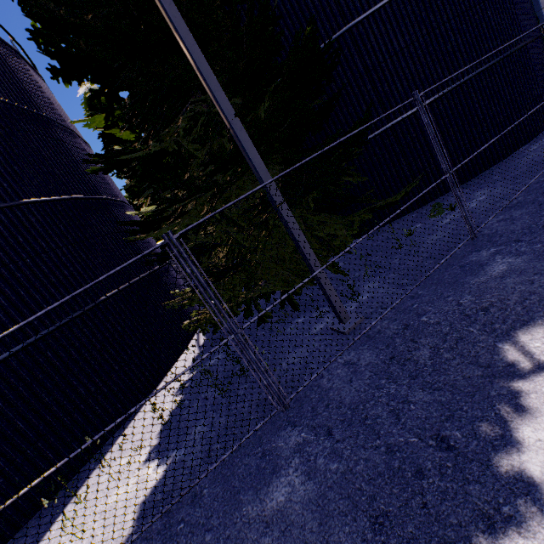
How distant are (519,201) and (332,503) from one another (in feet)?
23.3

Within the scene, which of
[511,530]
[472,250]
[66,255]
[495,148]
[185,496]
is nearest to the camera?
[511,530]

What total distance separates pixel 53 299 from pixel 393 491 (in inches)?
310

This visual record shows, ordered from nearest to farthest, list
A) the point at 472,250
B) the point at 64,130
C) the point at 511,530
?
the point at 511,530 < the point at 472,250 < the point at 64,130

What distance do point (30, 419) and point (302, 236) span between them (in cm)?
678

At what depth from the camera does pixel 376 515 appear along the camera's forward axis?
257 centimetres

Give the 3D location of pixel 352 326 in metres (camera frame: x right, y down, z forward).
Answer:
(1.53, 1.04, 5.17)

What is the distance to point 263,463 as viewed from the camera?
11.7 ft

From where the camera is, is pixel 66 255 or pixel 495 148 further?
pixel 495 148

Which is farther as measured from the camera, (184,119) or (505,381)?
(184,119)

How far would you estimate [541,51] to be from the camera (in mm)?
9984

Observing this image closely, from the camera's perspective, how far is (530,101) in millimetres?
9453

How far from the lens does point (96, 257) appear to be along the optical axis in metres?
8.16

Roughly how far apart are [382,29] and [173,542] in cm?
1252

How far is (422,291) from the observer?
16.6ft

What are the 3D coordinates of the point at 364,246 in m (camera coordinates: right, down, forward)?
(3.11, -0.87, 9.18)

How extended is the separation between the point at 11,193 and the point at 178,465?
7598mm

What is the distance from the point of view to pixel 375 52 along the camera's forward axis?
8375 mm

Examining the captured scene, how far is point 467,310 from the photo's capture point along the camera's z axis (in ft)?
13.4

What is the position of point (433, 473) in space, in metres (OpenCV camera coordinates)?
(1.57, 1.96, 2.66)

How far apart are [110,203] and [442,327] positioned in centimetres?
1097

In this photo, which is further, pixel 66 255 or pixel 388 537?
pixel 66 255

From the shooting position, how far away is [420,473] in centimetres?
269
